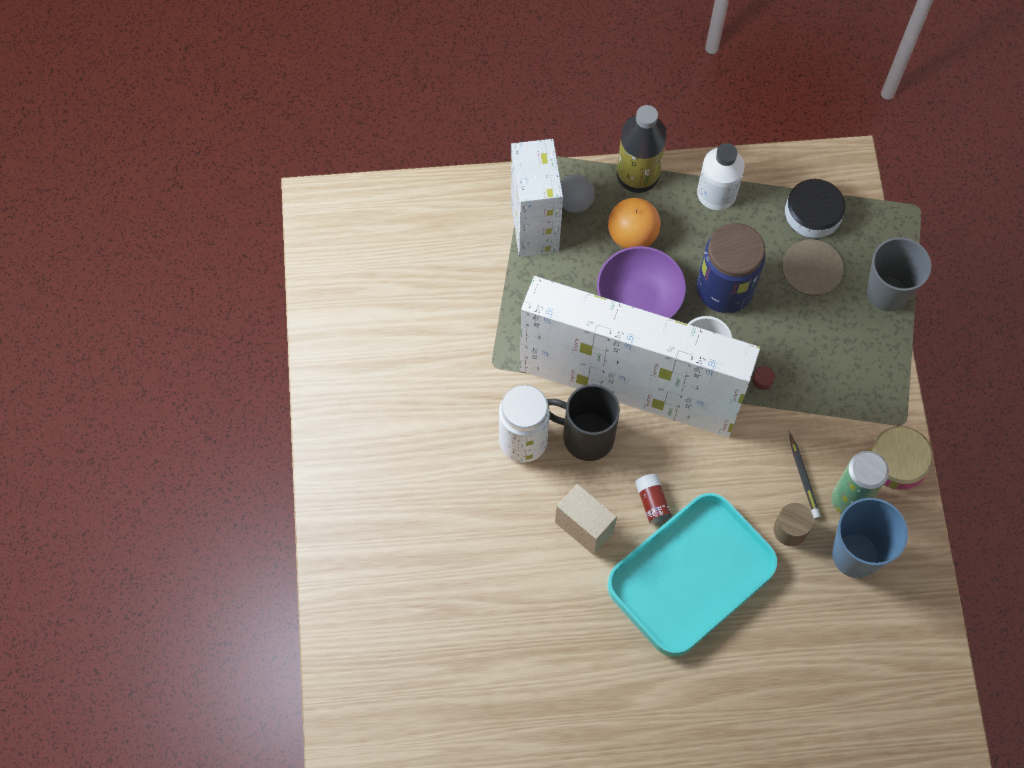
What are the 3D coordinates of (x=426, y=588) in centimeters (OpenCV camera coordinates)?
(-11.6, 27.8, 229.7)

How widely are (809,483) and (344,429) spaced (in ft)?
2.148

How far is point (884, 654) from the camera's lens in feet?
7.441

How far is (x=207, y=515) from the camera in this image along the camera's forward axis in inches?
125.42

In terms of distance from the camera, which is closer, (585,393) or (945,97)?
(585,393)

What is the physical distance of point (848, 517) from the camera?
88.95 inches

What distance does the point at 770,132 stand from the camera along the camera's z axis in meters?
3.502

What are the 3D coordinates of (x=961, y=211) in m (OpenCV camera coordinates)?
(0.914, -0.351, 3.436)

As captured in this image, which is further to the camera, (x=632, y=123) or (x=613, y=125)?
(x=613, y=125)

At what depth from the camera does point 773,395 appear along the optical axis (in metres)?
2.405

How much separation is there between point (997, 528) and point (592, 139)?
44.19 inches

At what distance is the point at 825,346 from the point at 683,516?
33.5 centimetres

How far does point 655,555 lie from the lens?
2314 millimetres

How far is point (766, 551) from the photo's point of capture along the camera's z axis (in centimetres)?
231.4

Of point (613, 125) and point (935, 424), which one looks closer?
point (935, 424)

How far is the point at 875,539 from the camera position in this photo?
231.0 cm

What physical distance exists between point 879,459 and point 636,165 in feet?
1.841

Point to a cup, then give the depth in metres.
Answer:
(868,537), 2.321 metres

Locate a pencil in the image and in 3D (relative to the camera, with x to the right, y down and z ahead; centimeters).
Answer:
(804, 478), at (40.7, 13.1, 234.9)
